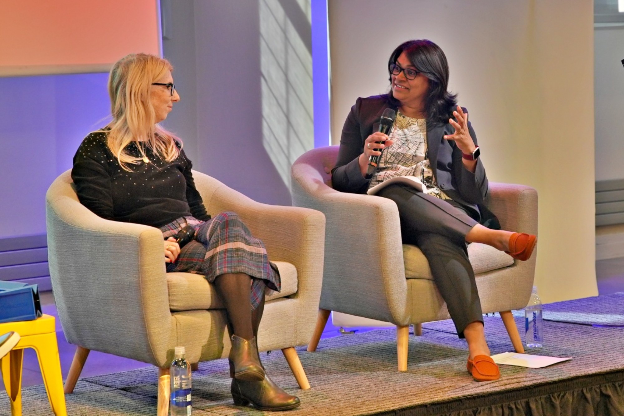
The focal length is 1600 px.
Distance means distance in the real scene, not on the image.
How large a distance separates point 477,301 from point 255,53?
9.41 ft

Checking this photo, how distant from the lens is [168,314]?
16.5 ft

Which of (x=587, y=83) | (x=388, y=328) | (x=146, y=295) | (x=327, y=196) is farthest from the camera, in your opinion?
(x=587, y=83)

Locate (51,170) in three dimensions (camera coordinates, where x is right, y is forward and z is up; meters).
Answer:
(-1.67, 10.27, 0.24)

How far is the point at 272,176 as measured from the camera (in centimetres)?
881

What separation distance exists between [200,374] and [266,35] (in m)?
2.72

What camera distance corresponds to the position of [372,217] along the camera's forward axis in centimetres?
612

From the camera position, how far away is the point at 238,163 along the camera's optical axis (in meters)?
8.56

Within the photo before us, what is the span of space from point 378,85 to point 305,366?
2.28 metres

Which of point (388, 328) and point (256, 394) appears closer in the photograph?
point (256, 394)

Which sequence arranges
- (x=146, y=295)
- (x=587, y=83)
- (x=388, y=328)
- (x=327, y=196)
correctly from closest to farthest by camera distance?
(x=146, y=295) < (x=327, y=196) < (x=388, y=328) < (x=587, y=83)

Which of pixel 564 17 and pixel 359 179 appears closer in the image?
pixel 359 179

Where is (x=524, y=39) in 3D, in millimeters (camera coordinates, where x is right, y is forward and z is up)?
(1230, 9305, 975)

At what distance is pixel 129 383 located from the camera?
624 cm

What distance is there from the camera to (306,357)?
22.7ft

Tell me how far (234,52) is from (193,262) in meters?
3.23

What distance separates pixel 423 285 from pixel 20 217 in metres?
4.53

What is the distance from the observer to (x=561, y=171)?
9617 millimetres

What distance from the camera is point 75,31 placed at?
7.71 m

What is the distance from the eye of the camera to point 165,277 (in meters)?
5.02

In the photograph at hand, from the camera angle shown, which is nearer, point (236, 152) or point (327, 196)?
point (327, 196)

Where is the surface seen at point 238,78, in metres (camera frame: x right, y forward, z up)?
(-0.39, 8.50, 0.69)

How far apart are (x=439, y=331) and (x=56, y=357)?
342 centimetres
